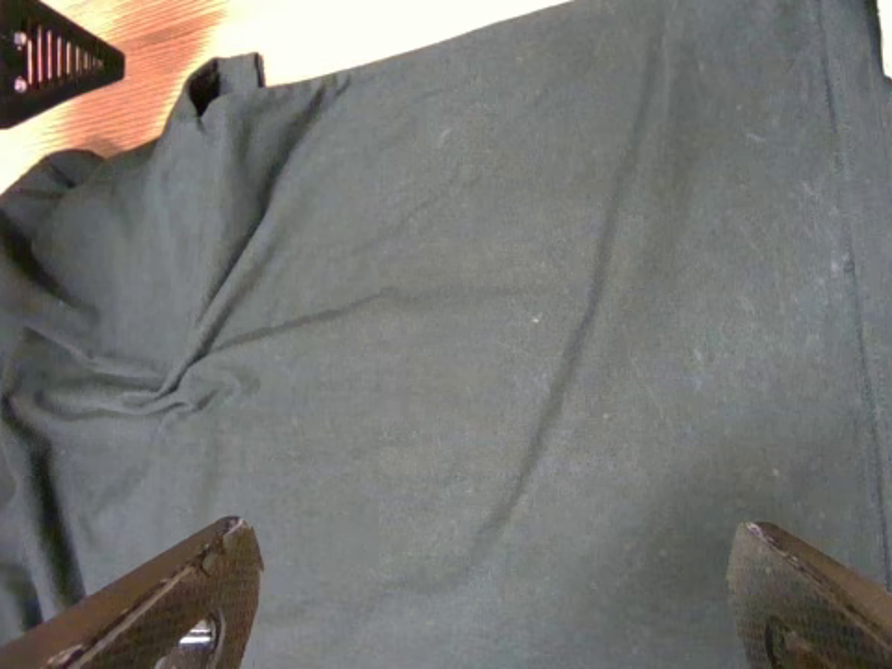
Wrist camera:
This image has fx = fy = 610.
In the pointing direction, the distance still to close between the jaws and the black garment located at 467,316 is twenty-two centimetres.
